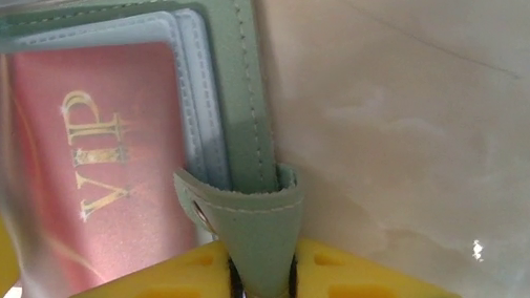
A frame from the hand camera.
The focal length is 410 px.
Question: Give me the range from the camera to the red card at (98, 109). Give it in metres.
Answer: Approx. 0.091 metres.

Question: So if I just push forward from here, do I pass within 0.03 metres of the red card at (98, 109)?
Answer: No.

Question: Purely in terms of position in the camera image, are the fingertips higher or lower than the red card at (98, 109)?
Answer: Lower.

